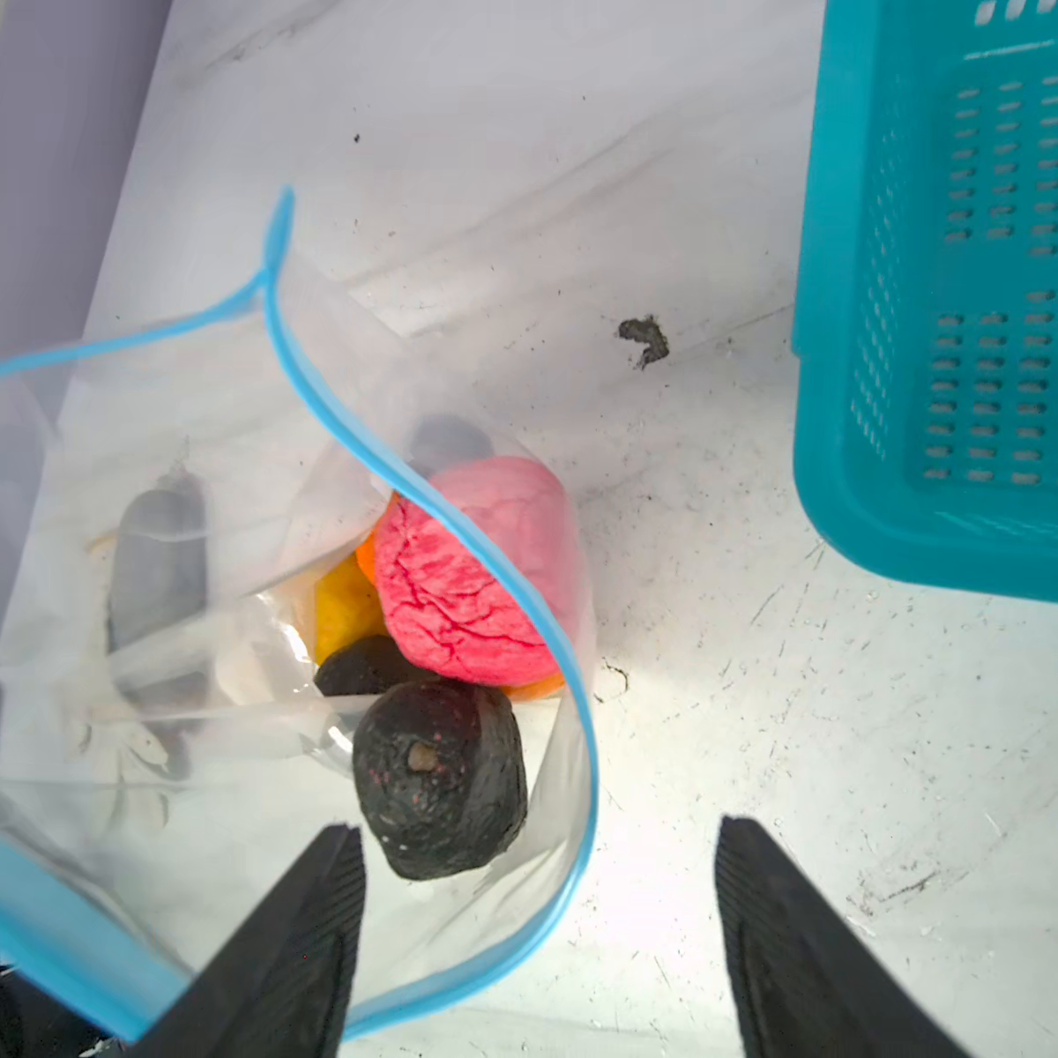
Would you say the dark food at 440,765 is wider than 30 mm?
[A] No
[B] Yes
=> B
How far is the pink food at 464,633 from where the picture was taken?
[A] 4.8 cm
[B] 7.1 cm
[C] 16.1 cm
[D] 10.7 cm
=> C
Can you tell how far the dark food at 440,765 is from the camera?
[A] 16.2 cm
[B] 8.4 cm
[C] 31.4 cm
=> A
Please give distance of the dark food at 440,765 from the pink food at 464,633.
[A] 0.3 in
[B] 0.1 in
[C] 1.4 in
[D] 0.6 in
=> C
